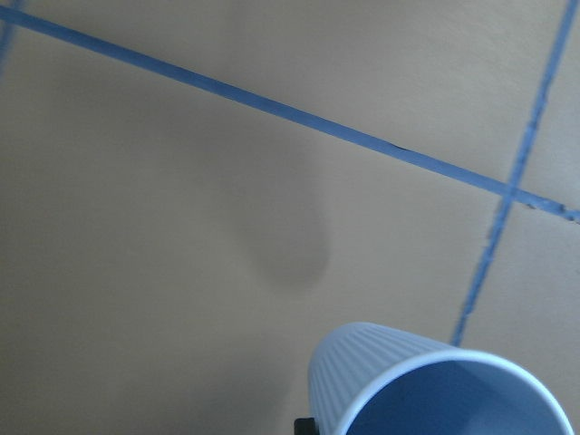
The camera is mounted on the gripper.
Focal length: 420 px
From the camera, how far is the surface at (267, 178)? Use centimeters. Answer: ~31.8 centimeters.
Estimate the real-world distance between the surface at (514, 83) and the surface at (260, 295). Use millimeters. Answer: ~257 millimeters.
